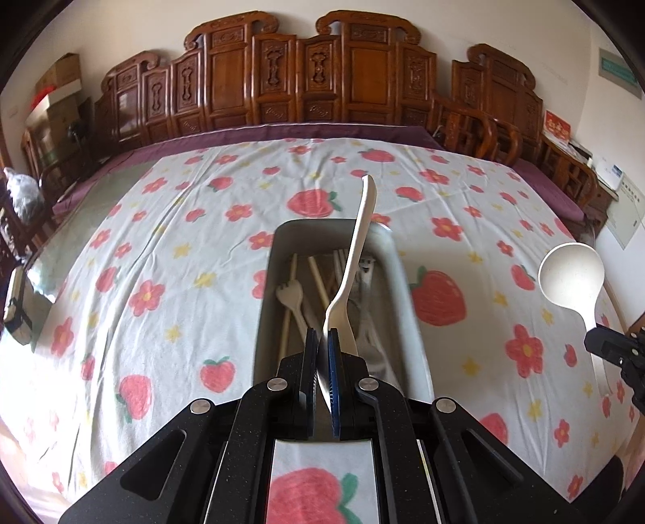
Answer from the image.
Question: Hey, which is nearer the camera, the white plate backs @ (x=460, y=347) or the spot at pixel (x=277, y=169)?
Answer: I can't find the white plate backs in this picture.

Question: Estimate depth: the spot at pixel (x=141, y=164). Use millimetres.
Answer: 559 mm.

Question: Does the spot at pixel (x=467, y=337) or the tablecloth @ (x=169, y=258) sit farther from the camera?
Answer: The tablecloth @ (x=169, y=258).

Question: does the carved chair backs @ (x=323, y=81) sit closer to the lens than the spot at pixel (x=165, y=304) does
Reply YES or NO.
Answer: NO.

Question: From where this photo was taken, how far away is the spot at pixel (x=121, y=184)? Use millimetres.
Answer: 482 mm.

